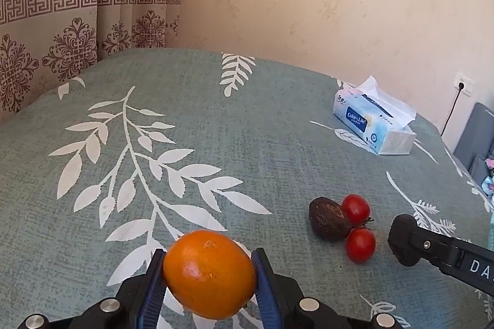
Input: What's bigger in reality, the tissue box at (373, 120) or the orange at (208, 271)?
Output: tissue box
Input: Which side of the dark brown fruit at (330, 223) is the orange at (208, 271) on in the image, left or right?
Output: left
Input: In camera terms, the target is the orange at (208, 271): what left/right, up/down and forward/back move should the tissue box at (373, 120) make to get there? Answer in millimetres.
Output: 233 left, 129 down and 213 back
